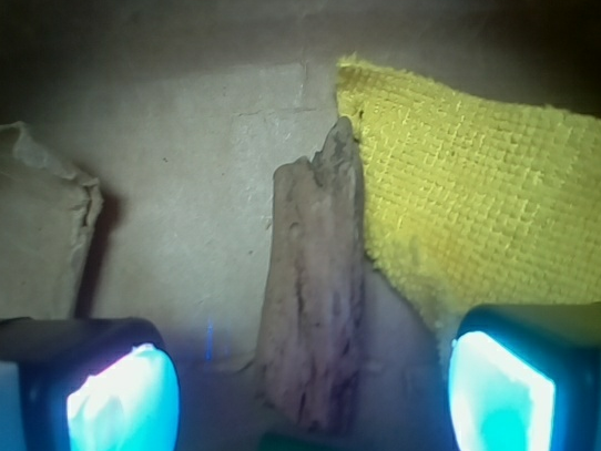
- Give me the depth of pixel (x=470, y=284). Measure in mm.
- Roughly 70 millimetres
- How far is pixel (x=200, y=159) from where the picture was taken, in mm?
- Roughly 89 millimetres
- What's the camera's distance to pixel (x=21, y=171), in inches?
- Roughly 3.3 inches
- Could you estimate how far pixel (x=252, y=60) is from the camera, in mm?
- Roughly 88 millimetres
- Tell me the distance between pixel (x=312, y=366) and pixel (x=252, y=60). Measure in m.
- Roughly 0.072 metres
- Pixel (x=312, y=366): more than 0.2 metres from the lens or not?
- No
